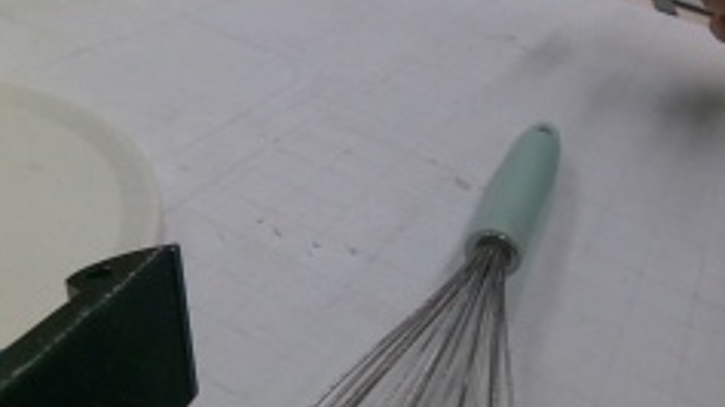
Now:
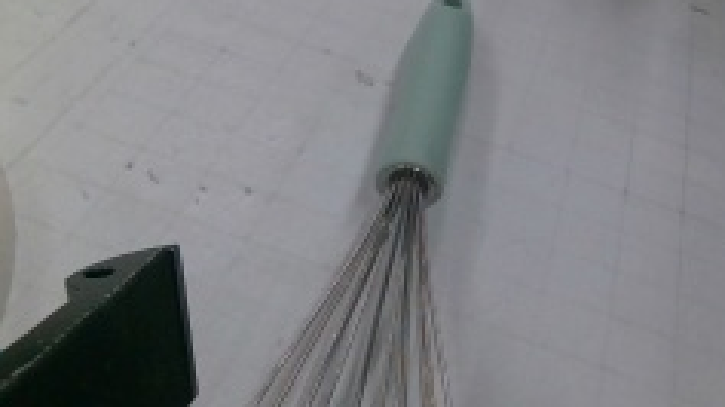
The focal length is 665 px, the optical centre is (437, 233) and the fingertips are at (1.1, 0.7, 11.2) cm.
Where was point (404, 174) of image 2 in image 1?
[489, 241]
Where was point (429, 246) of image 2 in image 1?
[507, 310]
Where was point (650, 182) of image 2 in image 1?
[719, 292]
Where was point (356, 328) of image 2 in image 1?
[429, 358]
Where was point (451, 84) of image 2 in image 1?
[537, 183]
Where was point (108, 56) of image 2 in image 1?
[256, 146]
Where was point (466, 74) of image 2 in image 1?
[553, 181]
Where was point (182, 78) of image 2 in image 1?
[311, 166]
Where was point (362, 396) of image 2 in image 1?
out of view
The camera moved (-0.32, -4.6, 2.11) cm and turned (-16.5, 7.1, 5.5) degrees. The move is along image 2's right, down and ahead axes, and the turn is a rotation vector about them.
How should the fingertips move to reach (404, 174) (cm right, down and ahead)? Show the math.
Match in image 1: (489, 241)
Lens distortion: small
With the camera's turn undone = (489, 241) rotated by (16.5, -7.1, -5.5) degrees = (397, 44)
Disparity in y = 44 − 174 = -130 px
Pixels from centre = 44 − 233 = -189 px
Depth = (focal length × move down − pixels from centre × move ahead) / disparity = (665 × (-4.6) − (-189) × 2.11) / (-130) = (-3059 − (-398.79)) / (-130) = -2660.21 / (-130) = 20.5 cm
Right of the camera = (x − centre x) × depth / focal length = (404 − 437) × 20.5 / 665 = -1.0 cm
Down from the camera = (y − centre y) × depth / focal length = (174 − 233) × 20.5 / 665 = -1.8 cm
From the fingertips = (right, down, depth) − fingertips = (-1.0, -1.8, 20.5) − (1.1, 0.7, 11.2) = (-2.1, -2.5, 9.3) cm
Between the fingers? no
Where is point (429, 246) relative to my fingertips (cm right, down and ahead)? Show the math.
Match in image 1: (507, 310)
Lens distortion: small
With the camera's turn undone = (507, 310) rotated by (16.5, -7.1, -5.5) degrees = (422, 114)
Disparity in y = 114 − 246 = -132 px
Pixels from centre = 114 − 233 = -119 px
Depth = (focal length × move down − pixels from centre × move ahead) / disparity = (665 × (-4.6) − (-119) × 2.11) / (-132) = (-3059 − (-251.09)) / (-132) = -2807.91 / (-132) = 21.3 cm
Right of the camera = (x − centre x) × depth / focal length = (429 − 437) × 21.3 / 665 = -0.3 cm
Down from the camera = (y − centre y) × depth / focal length = (246 − 233) × 21.3 / 665 = 0.4 cm
From the fingertips = (right, down, depth) − fingertips = (-0.3, 0.4, 21.3) − (1.1, 0.7, 11.2) = (-1.4, -0.3, 10.1) cm
Between the fingers? no
